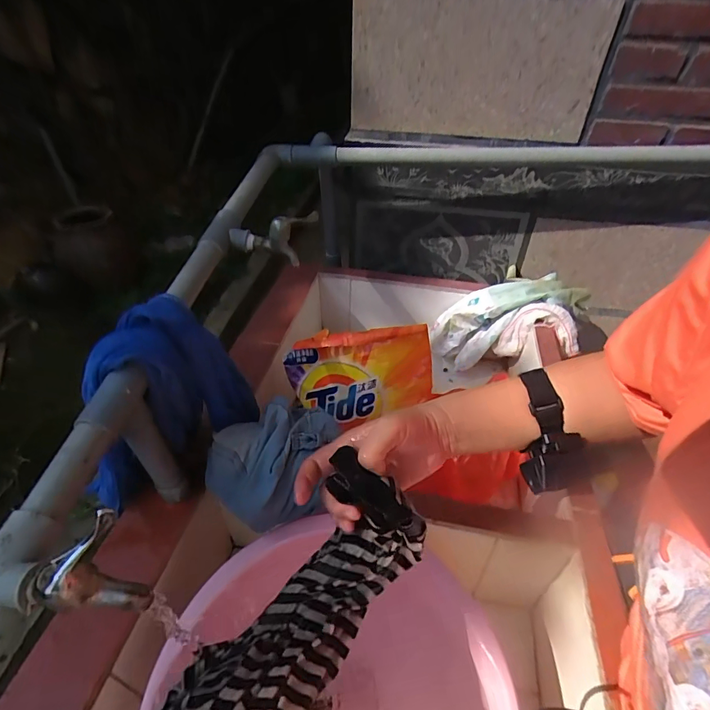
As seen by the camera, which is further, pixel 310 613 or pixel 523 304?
pixel 523 304

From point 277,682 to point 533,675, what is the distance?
0.423 meters

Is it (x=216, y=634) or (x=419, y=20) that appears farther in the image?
(x=419, y=20)

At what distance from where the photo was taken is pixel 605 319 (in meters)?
1.048

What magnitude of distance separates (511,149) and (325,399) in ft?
1.964

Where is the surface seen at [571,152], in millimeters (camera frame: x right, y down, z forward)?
(410, -385, 819)

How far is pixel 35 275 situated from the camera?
1880mm

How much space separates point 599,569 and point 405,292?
633mm

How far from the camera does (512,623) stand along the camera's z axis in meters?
0.604

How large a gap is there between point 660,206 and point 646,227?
0.050m

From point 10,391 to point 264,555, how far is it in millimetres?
1682

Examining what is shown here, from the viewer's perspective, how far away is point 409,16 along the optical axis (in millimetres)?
701

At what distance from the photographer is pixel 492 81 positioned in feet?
2.535

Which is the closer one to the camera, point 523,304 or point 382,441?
point 382,441

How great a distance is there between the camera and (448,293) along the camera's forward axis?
0.941m

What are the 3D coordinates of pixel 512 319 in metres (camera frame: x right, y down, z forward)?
(0.321, -0.071, 0.877)

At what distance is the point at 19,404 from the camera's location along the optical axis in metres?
1.645

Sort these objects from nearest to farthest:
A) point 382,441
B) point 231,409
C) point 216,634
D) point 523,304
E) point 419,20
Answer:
point 382,441, point 216,634, point 231,409, point 419,20, point 523,304

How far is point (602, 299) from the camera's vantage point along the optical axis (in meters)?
1.025

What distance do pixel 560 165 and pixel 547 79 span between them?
15.6cm

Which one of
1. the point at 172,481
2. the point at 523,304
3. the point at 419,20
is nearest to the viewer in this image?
the point at 172,481

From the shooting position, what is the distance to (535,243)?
3.081 ft

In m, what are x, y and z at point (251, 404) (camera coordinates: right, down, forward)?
(-0.142, 0.067, 0.591)
